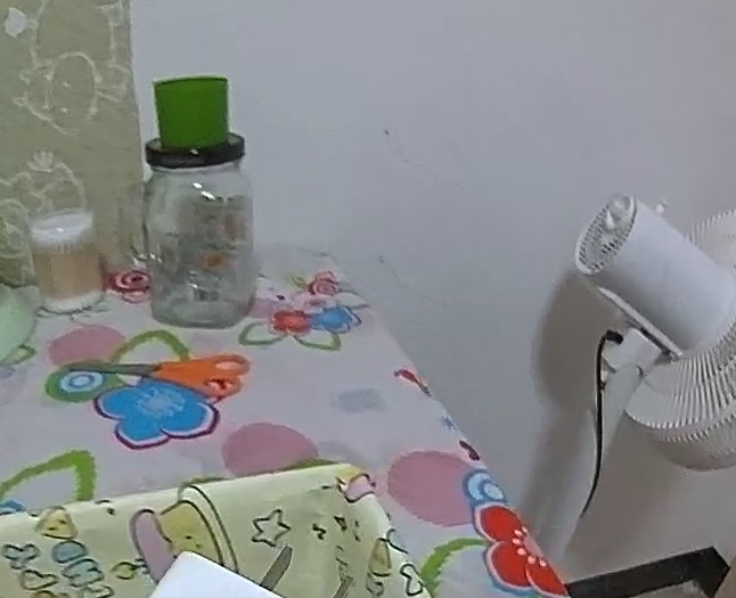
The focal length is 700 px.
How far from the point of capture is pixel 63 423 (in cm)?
40.4

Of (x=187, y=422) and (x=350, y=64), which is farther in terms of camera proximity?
(x=350, y=64)

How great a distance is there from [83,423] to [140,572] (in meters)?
0.217

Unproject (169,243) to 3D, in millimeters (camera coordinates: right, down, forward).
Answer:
(-141, -44, 499)

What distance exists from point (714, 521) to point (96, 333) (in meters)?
1.186

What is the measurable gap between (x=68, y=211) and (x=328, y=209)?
0.243m

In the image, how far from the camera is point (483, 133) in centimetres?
69.9

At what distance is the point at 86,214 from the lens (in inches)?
21.48

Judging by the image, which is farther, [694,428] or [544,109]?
[544,109]

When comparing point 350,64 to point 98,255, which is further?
point 350,64

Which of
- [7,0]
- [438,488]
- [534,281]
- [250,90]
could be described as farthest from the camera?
[534,281]

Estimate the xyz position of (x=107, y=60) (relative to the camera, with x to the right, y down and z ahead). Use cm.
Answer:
(-20.6, -21.6, 55.4)

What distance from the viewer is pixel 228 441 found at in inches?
15.67

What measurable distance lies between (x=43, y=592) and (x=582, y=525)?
3.431 feet

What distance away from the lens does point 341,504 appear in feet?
0.762

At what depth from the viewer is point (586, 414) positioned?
2.994 ft

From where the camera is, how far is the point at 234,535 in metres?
0.224

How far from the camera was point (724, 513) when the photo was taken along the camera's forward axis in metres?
1.196

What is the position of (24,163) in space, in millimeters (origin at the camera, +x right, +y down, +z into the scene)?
(-288, -134, 561)

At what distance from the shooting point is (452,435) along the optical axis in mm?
426

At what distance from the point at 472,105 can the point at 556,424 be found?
0.438m

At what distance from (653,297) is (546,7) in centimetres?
30.1

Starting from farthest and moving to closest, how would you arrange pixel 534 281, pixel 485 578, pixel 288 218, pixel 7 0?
1. pixel 534 281
2. pixel 288 218
3. pixel 7 0
4. pixel 485 578
